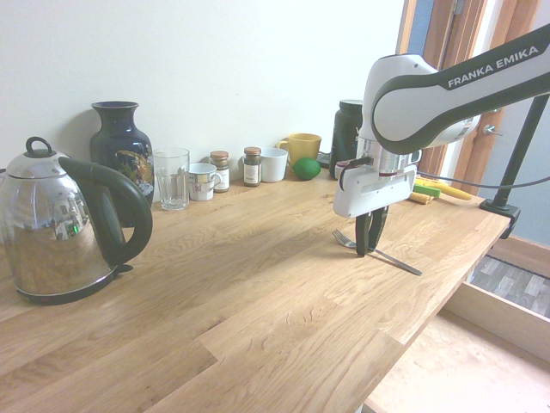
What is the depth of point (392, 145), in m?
0.447
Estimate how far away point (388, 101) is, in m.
0.427
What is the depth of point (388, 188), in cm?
61.2
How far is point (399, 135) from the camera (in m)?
0.428
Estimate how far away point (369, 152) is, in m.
0.562
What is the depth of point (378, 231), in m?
0.654
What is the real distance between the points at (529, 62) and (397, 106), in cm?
13.3
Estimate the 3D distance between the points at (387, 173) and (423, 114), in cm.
18.2
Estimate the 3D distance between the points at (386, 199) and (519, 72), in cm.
30.6
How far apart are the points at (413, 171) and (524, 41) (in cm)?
32.4
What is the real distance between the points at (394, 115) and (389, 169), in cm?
16.8
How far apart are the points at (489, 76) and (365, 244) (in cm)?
35.5
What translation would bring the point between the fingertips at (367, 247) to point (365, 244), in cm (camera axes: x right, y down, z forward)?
-1.1, -0.8, -2.7
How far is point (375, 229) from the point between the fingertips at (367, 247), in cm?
3.9
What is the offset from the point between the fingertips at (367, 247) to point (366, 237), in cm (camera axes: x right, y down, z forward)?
-1.1, -2.2, -3.3
